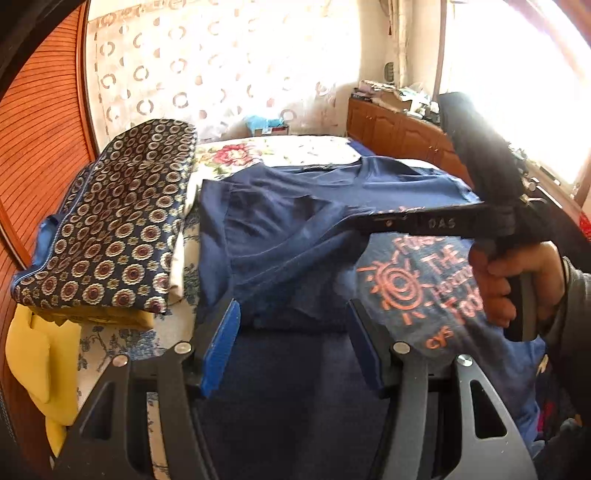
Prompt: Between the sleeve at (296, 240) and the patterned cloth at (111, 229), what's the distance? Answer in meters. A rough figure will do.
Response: About 0.18 m

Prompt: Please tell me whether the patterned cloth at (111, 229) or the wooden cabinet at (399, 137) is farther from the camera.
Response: The wooden cabinet

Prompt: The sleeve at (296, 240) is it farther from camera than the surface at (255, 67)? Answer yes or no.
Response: No

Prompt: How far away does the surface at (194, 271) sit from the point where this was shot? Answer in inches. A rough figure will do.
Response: About 8 in

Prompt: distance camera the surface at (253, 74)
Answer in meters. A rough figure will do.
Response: About 1.49 m

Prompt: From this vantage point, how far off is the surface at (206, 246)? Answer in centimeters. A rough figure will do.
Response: About 22 cm

